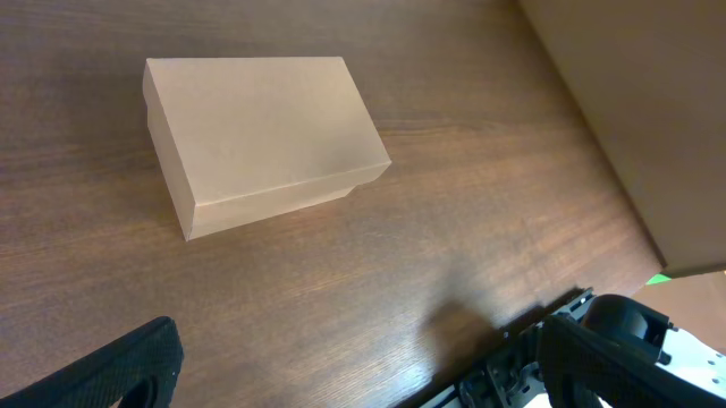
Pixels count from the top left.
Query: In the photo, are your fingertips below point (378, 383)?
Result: no
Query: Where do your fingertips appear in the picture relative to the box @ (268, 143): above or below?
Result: below
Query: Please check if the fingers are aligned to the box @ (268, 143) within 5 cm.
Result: no
